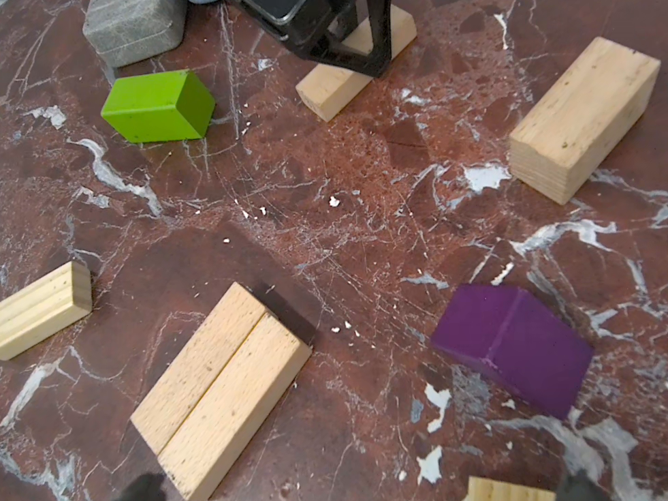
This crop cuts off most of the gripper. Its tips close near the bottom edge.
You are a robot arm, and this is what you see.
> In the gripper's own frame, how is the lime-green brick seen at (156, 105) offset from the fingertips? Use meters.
The gripper should go 0.118 meters left, 0.026 meters up and 0.224 meters forward.
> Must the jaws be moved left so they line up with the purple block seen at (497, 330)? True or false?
False.
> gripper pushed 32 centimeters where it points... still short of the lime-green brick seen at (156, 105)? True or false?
False.
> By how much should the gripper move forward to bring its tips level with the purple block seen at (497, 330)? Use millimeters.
Approx. 71 millimeters.
